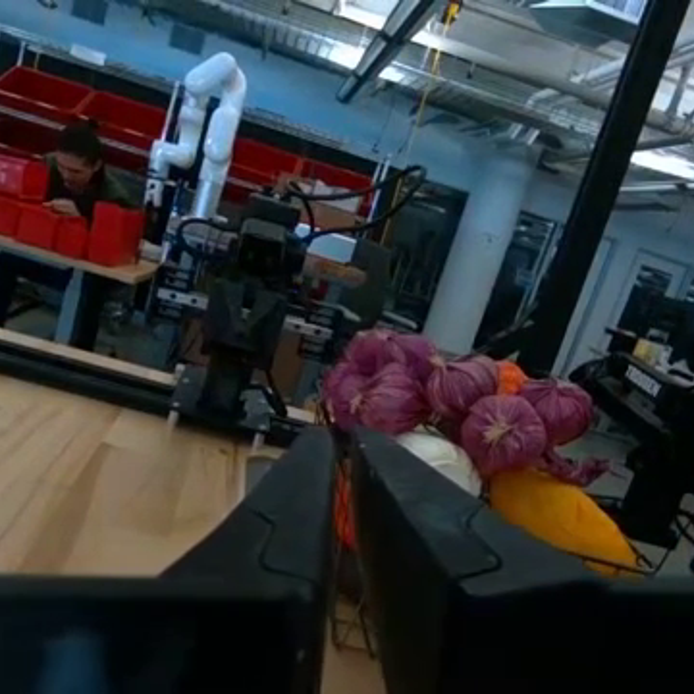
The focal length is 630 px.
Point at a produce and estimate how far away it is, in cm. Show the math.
Pixel: (502, 430)
Opposite edges: (484, 397), (519, 468)
Apparent size = √((519 − 484)² + (468 − 397)²) = 79 px
Physical size ≈ 4.8 cm
Depth = focal length × physical size / apparent size = 630 × 4.8 / 79 = 38.3 cm
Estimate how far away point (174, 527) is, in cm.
53.1
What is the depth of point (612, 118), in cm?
72.6
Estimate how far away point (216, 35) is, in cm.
494.6
